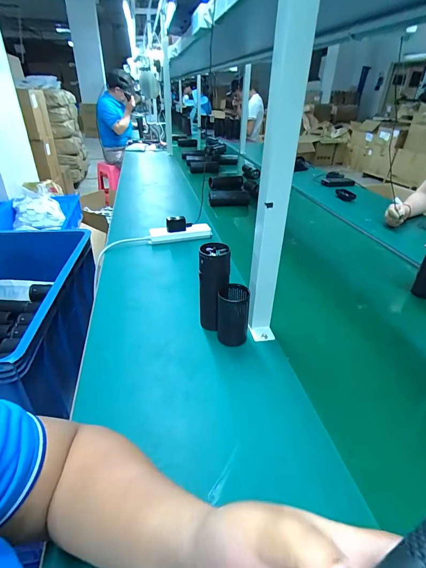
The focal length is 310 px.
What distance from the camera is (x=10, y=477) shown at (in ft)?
0.76

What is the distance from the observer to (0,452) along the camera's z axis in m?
0.23

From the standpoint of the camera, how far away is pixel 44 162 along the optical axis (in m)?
2.24

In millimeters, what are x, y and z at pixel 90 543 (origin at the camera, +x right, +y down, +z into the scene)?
(-101, 215, 257)

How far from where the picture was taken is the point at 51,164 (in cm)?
232.0

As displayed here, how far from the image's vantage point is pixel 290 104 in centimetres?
42.4

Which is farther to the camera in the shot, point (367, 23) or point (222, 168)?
point (222, 168)

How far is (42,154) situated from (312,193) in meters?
1.91

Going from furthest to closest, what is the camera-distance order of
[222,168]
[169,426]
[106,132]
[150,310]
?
[106,132] > [222,168] > [150,310] > [169,426]

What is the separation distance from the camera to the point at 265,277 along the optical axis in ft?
1.83

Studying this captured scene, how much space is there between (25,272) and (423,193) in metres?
1.47

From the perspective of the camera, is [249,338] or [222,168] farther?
[222,168]

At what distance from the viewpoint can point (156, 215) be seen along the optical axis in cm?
114.3

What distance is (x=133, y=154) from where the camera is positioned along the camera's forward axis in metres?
2.27

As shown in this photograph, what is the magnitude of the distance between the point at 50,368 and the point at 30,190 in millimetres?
1528

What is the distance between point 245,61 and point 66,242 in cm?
163.2

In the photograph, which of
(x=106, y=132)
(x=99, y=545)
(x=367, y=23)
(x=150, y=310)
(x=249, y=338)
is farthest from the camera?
(x=106, y=132)

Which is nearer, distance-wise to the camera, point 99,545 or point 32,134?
point 99,545

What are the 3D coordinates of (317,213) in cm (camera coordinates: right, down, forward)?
(38.7, -26.0, 114.8)

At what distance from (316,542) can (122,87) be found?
2900 millimetres

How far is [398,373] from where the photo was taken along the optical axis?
2.401ft

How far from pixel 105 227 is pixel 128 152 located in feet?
2.04

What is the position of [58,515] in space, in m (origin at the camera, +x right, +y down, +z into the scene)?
(-0.139, 0.208, 0.280)
